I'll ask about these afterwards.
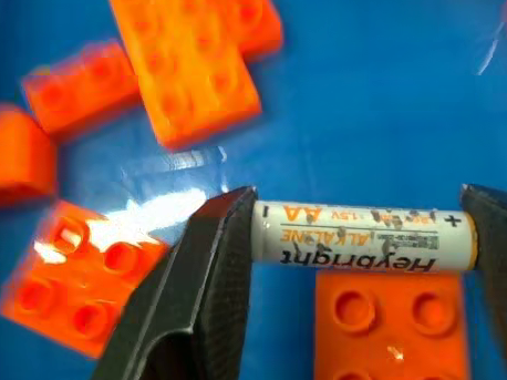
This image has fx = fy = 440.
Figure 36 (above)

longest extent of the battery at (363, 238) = 4.9 centimetres
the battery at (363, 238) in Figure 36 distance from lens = 9.3 centimetres
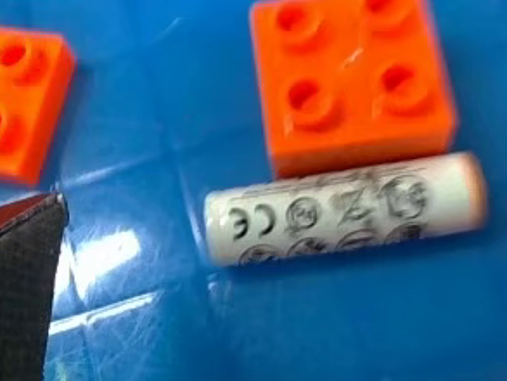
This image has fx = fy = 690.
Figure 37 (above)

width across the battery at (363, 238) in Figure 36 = 1.3 centimetres
